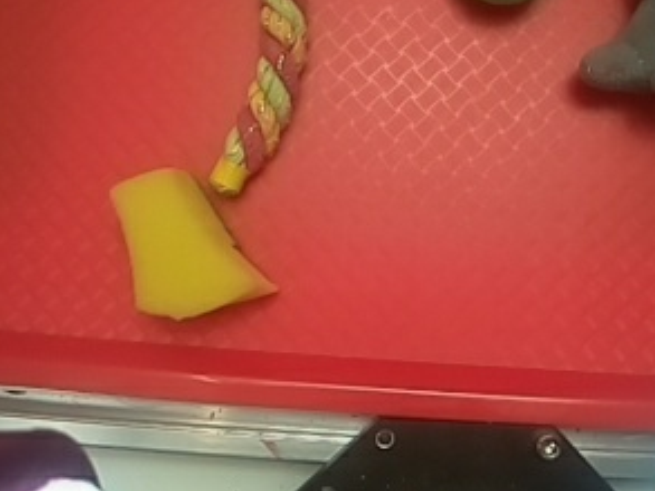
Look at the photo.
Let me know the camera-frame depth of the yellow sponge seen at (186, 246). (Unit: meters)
roughly 0.262 m
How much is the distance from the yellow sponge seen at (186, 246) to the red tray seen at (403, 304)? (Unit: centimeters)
roughly 8.4 cm
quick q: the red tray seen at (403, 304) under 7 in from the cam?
no
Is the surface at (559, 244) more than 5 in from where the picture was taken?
yes
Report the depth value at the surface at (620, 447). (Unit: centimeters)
roughly 27.8 cm
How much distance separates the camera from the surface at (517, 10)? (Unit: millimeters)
roughly 283 mm
